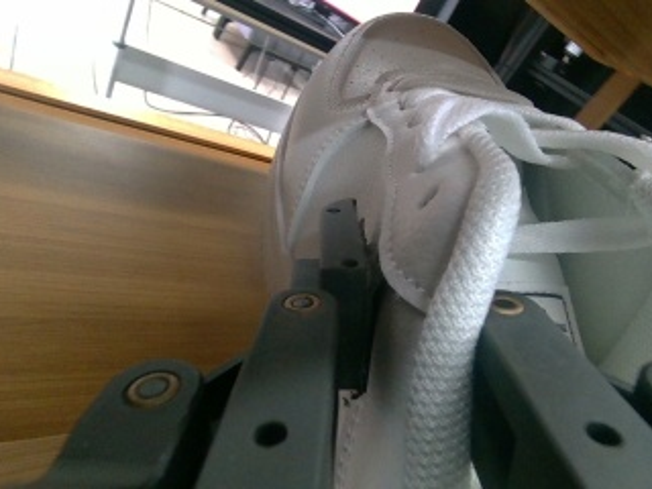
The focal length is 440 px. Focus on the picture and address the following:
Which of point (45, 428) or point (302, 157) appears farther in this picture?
point (302, 157)

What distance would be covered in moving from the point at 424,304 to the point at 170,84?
74.37 inches

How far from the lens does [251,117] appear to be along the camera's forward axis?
1961 millimetres

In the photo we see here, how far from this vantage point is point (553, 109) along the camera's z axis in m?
1.174

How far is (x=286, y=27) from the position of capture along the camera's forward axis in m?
1.134

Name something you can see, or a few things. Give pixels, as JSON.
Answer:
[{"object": "lace", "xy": [457, 306]}]

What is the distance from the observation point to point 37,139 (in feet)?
0.694

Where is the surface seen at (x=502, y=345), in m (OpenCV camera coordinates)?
(0.027, 0.016, 0.067)

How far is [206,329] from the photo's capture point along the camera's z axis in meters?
0.174

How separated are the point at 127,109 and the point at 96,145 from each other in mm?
48

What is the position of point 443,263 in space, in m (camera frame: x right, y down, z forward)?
(0.022, 0.004, 0.083)

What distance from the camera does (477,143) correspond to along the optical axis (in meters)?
0.096

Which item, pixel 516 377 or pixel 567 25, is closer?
pixel 516 377

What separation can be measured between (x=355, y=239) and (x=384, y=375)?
2.9cm

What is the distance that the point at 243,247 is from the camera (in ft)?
0.740

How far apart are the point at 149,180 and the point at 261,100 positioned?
180.7 cm

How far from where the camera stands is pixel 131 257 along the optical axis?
0.599 ft
